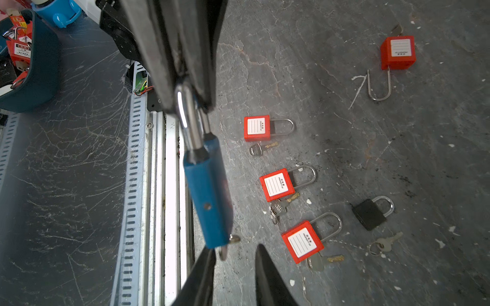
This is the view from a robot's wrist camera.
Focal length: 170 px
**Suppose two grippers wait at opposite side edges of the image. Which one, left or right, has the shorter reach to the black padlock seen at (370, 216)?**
Right

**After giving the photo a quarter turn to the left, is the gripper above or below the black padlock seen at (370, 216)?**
Below

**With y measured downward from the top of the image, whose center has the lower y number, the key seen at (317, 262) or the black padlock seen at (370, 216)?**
The black padlock

